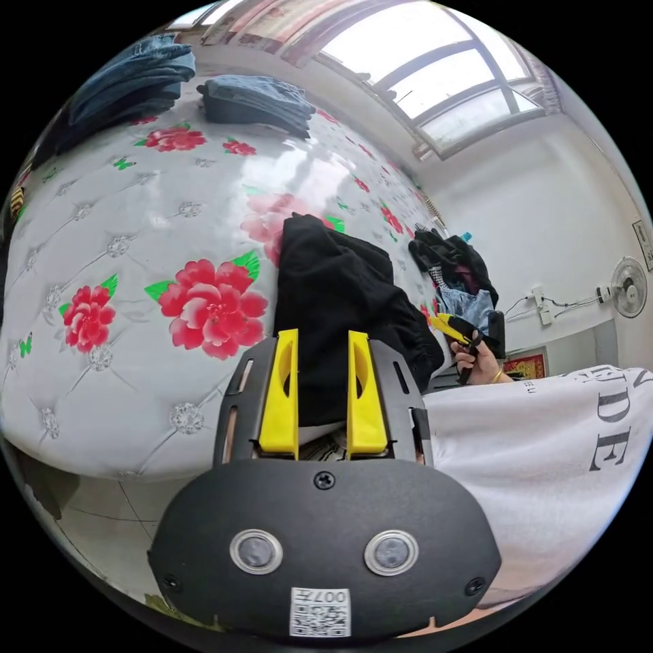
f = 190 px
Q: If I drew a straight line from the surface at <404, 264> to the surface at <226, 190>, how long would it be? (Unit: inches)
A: Approximately 22.0 in.
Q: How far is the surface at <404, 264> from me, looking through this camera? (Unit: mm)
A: Approximately 601 mm.
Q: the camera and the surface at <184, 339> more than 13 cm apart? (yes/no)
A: Yes.
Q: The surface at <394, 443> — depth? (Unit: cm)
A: Approximately 6.1 cm.
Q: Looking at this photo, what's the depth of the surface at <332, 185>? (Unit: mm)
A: Approximately 475 mm.
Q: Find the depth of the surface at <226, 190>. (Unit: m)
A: Approximately 0.256 m.
